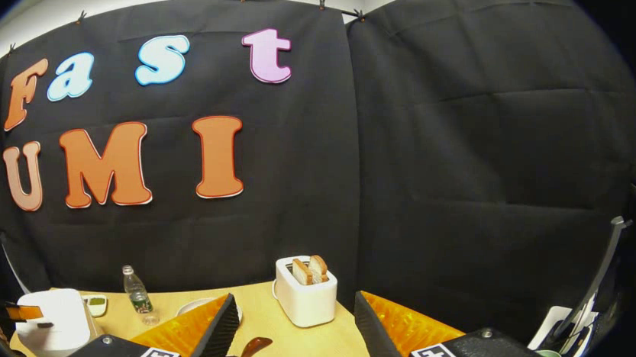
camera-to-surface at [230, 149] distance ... 0.777 m.
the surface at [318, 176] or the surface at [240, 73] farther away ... The surface at [318, 176].
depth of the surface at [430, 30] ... 0.676 m.
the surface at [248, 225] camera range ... 0.824 m.
